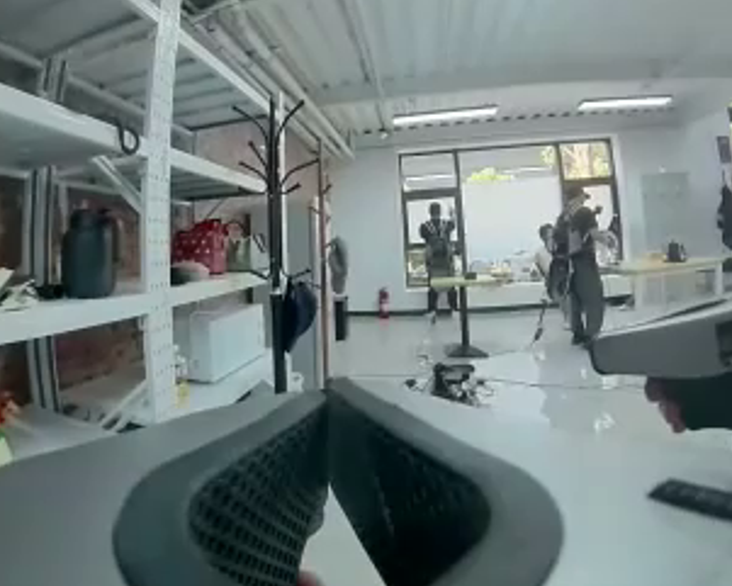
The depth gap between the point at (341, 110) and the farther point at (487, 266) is 4.0 feet.
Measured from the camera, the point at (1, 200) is 2.8 feet away.
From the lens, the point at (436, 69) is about 10.7 feet away.
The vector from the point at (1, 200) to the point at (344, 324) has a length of 12.6 feet.
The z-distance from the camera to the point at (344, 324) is 14.9 feet.
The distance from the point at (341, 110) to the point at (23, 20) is 12.9 feet.
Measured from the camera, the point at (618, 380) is 8.5 feet away.
